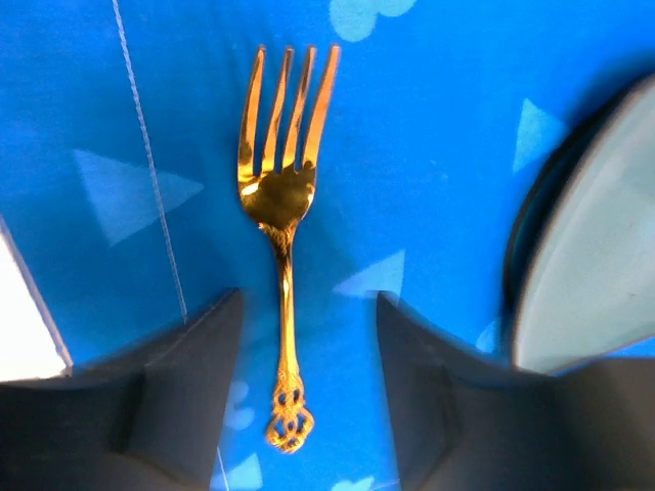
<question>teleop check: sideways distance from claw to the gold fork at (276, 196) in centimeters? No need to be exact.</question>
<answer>1 centimeter left.</answer>
